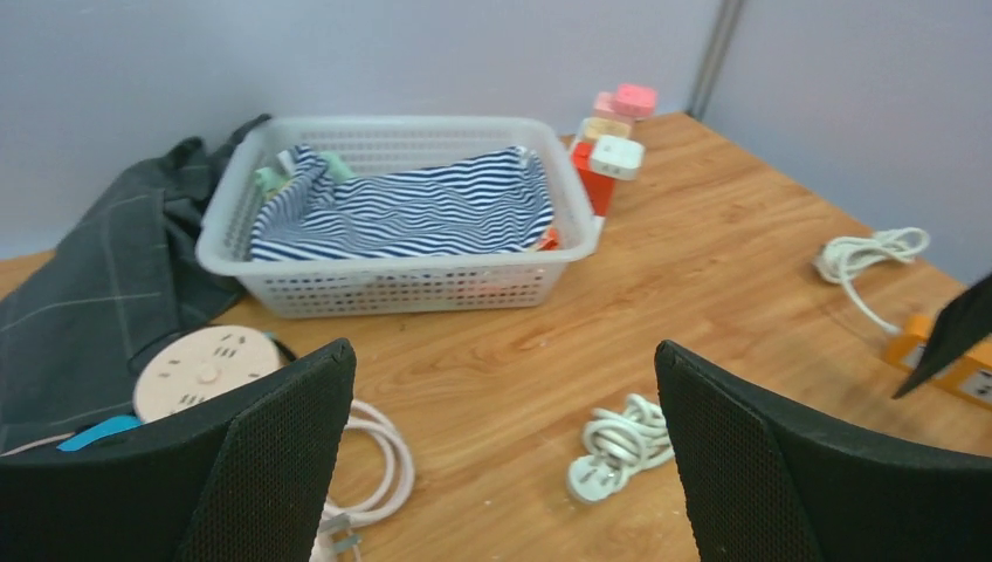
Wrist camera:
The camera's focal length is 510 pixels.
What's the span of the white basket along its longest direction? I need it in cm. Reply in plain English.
The length of the white basket is about 35.2cm.
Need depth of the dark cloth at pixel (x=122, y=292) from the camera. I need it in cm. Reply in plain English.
The distance between the lens and the dark cloth at pixel (x=122, y=292) is 44.8cm.
